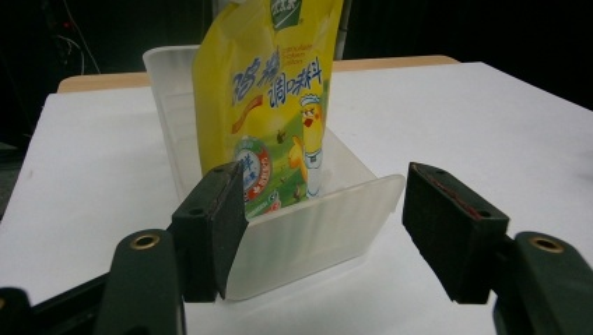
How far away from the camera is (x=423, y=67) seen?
60.3cm

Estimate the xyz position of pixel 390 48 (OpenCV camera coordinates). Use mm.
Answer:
(521, -664, 1673)

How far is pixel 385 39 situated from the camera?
5.544 ft

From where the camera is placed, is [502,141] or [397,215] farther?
[502,141]

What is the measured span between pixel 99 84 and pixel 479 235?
528 millimetres

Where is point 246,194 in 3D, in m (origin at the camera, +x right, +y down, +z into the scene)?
(-0.030, 0.016, 0.183)

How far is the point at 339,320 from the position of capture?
0.649 ft

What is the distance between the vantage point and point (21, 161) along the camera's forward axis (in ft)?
3.795

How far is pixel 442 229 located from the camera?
0.265 feet

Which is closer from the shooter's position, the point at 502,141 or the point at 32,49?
the point at 502,141

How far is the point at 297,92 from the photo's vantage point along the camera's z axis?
0.204m

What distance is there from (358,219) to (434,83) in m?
0.452

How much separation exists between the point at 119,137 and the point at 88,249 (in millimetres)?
146

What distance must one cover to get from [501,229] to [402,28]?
1.748m

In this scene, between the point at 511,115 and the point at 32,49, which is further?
the point at 32,49

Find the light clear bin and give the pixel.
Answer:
(294, 231)

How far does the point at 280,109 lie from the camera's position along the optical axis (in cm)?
19.0

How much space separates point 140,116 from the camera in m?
0.362
